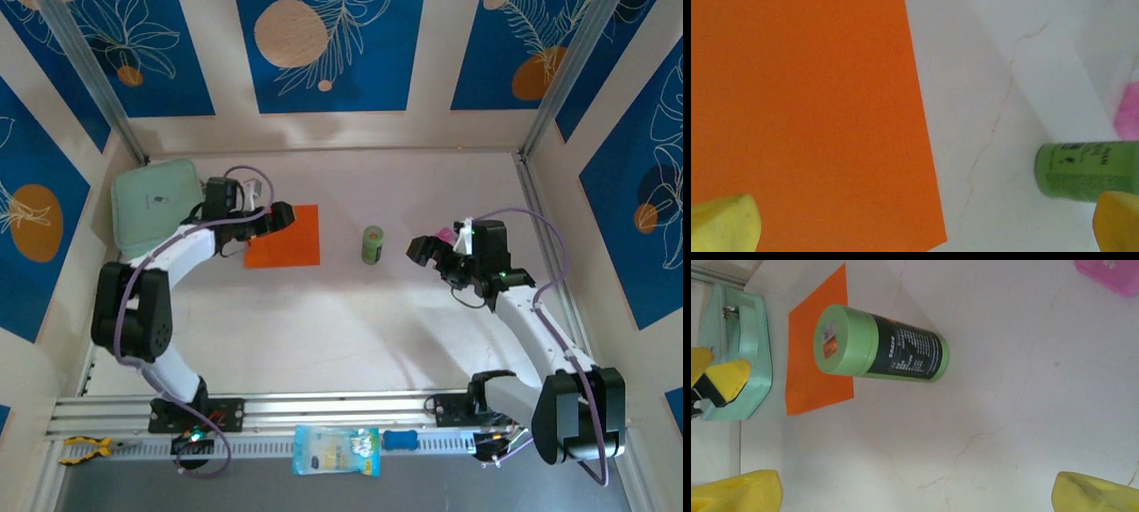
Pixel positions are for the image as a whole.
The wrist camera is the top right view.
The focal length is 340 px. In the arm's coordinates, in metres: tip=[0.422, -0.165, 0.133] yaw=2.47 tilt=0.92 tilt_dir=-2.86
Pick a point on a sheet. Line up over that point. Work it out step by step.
Sheet: pixel (782, 111)
Spot straight below the gripper: (800, 194)
Error right in the picture ≈ -0.013 m
Error up in the picture ≈ 0.044 m
Picture right, in the arm's axes = (cos(yaw), sin(yaw)) = (cos(2.47), sin(2.47)) = (-0.783, 0.622)
Picture up, in the arm's axes = (-sin(yaw), cos(yaw)) = (-0.622, -0.783)
Move = error right * picture right + error up * picture up = -0.013 * (-0.783, 0.622) + 0.044 * (-0.622, -0.783) = (-0.017, -0.043) m
Target = tip + move = (0.422, -0.165) + (-0.017, -0.043) = (0.405, -0.208) m
Length of the move = sqrt((-0.017)^2 + (-0.043)^2) = 0.046 m
Lined up already (within 0.02 m)? 0.046 >= 0.02, so no
